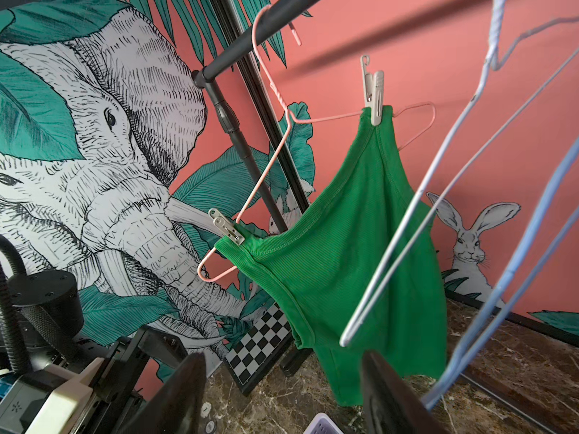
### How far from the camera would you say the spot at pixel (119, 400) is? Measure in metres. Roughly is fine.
0.25 metres, roughly.

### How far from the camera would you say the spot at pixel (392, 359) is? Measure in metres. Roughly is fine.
0.54 metres, roughly.

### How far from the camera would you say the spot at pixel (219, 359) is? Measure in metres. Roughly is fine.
0.86 metres, roughly.

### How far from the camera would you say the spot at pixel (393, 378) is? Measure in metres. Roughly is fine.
0.08 metres, roughly.

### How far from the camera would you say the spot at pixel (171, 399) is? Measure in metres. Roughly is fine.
0.07 metres, roughly.

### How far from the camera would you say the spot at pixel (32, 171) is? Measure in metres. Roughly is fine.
0.48 metres, roughly.

